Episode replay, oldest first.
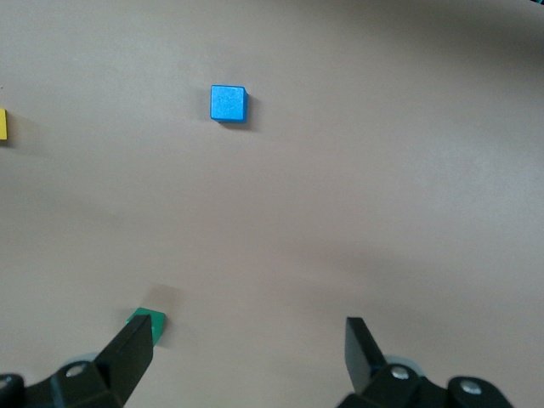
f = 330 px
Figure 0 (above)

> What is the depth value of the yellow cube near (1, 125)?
about 53.2 cm
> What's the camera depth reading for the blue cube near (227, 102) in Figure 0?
about 47.9 cm
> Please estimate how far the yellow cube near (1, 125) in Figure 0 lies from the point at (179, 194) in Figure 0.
about 30.7 cm
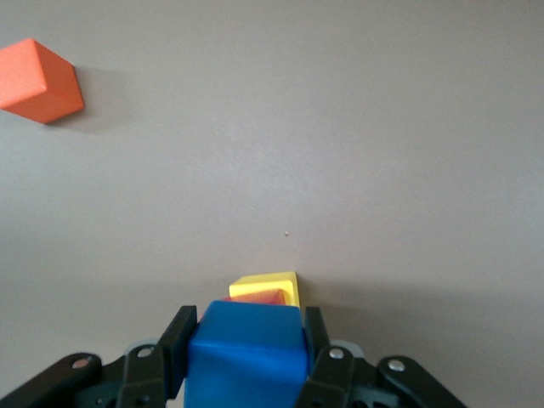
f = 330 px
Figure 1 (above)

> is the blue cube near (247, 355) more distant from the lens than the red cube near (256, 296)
no
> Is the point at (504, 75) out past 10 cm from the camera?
yes
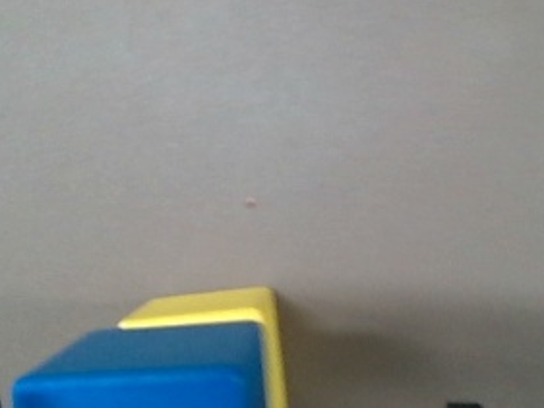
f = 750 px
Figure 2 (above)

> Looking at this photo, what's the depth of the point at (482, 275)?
about 29.5 cm
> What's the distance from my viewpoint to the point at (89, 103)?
about 30.4 cm
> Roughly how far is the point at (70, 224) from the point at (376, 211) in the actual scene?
about 12.4 cm
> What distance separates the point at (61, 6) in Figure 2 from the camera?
about 30.3 cm
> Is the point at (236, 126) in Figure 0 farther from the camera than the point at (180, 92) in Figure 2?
yes
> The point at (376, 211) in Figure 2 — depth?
about 29.7 cm
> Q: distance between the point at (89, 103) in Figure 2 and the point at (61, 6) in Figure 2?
about 4.2 cm
